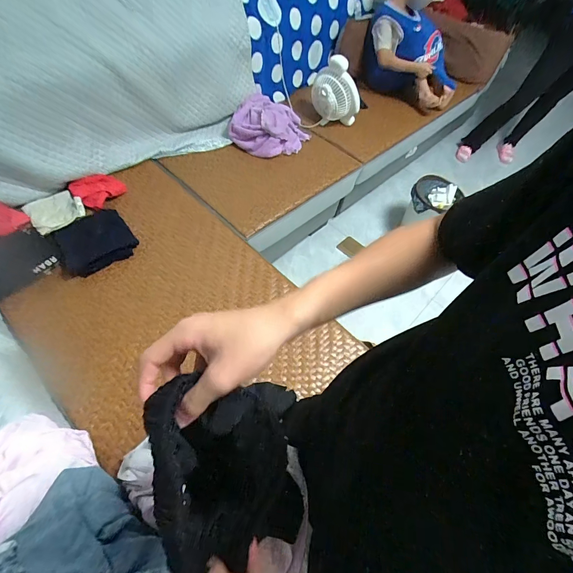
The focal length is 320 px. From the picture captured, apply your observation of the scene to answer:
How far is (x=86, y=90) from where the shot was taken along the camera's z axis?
3.409 feet

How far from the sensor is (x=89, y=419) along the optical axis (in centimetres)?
77.4

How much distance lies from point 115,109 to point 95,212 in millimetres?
382

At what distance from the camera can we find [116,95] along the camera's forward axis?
1.118m

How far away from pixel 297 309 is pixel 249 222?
3.121 feet

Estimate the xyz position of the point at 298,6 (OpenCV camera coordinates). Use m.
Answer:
(0.053, -1.204, 1.389)

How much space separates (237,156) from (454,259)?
1.184 metres

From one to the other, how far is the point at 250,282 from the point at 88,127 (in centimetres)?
76.9

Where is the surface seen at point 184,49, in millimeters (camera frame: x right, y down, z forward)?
(-369, -857, 1169)

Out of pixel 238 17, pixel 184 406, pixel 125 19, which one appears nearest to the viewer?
pixel 184 406

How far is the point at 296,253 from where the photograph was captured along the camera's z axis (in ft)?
5.322

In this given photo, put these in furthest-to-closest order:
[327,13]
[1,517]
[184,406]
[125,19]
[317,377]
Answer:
[327,13] > [125,19] > [317,377] > [1,517] > [184,406]

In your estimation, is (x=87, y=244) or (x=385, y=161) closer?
(x=87, y=244)

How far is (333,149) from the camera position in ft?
4.876

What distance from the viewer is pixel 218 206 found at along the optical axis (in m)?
1.192

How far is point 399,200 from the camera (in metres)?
2.082

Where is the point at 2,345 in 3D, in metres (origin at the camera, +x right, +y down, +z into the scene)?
(-0.651, 0.135, 0.741)

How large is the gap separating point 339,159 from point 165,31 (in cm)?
80.6

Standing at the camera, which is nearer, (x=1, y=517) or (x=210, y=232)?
(x=1, y=517)

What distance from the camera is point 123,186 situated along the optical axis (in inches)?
46.42

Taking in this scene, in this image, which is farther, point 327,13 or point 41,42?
point 327,13

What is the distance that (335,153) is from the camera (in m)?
1.478

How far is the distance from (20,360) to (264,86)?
54.76 inches
